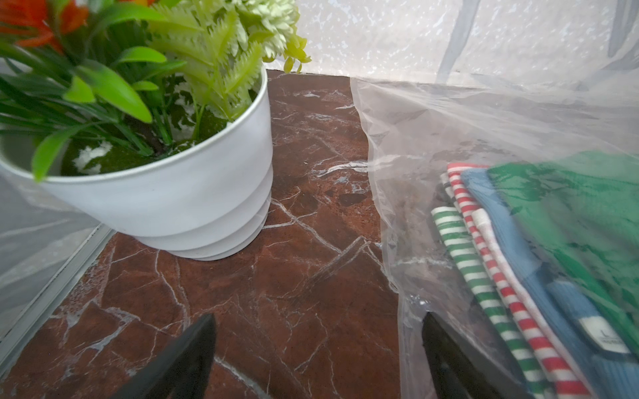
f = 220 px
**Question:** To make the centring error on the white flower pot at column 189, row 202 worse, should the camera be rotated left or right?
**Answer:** right

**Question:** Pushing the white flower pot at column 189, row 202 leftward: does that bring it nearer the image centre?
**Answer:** no

